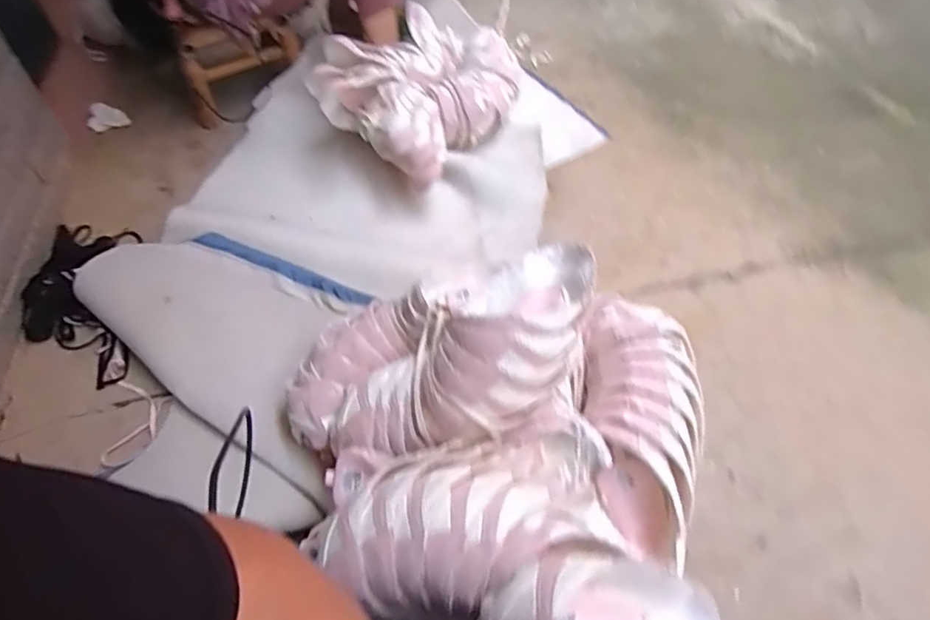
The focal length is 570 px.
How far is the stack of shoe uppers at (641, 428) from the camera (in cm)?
81.7
